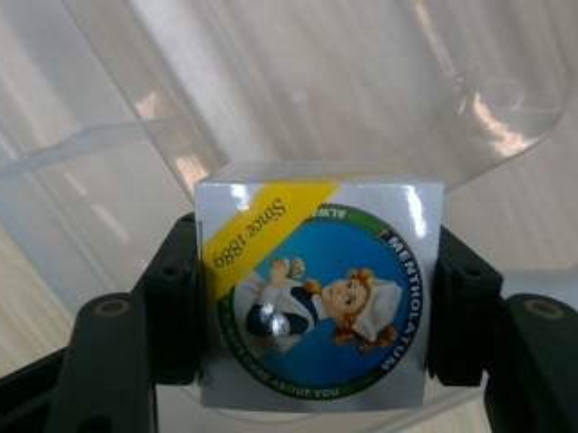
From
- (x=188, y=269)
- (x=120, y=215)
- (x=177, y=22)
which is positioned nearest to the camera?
(x=188, y=269)

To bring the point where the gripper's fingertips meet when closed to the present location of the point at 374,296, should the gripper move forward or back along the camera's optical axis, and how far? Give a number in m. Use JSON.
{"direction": "back", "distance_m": 0.033}

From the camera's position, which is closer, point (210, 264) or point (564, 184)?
point (210, 264)

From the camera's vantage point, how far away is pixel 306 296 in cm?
7.9

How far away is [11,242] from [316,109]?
164 millimetres

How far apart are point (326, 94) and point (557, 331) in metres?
0.135

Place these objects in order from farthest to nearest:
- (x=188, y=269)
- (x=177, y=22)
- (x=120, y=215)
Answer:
(x=120, y=215) > (x=177, y=22) > (x=188, y=269)

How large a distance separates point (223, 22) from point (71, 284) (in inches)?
5.84

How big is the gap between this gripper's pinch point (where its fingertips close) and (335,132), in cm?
8.4

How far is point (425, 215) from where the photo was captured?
7.9cm

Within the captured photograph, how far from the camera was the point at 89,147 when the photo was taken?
0.178 meters

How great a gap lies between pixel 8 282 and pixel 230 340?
0.175 meters

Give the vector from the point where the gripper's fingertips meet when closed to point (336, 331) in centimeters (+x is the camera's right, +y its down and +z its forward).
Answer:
(0.6, 1.7, -3.2)

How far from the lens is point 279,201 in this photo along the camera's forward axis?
7.7 cm

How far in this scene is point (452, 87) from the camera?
0.584 ft

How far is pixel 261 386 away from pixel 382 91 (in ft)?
0.459

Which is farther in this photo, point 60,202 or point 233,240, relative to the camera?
point 60,202

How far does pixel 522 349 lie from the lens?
6.3 cm

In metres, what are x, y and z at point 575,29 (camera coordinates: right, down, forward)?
(0.123, -0.080, 0.174)

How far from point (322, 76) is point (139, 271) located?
0.426ft

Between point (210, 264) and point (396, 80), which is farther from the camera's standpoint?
point (396, 80)

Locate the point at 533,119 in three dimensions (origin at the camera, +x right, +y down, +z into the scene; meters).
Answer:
(0.112, -0.044, 0.184)

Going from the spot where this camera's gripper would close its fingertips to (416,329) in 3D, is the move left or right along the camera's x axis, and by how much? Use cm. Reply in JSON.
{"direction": "right", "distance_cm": 2.3}

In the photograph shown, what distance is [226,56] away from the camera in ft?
0.556

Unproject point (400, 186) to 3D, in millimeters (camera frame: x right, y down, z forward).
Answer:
(22, -6, 78)

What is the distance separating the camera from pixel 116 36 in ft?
0.542

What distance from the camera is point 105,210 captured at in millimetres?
187
